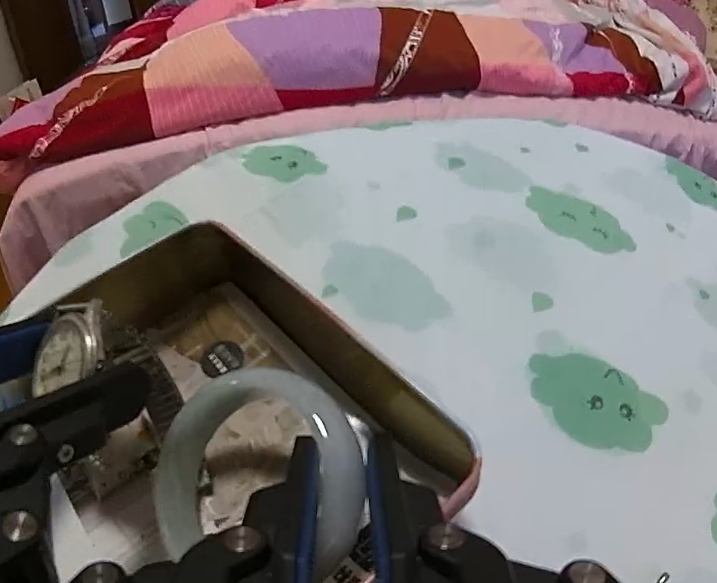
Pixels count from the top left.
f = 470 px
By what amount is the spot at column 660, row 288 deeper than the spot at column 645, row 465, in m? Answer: about 0.063 m
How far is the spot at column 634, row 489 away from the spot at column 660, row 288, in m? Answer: about 0.119 m
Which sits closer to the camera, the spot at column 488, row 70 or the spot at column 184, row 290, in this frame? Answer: the spot at column 184, row 290
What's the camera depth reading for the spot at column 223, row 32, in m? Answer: about 0.693 m
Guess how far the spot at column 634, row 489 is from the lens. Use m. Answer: about 0.143 m
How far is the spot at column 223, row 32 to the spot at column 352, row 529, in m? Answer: about 0.815 m
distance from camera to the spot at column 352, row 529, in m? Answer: about 0.108 m
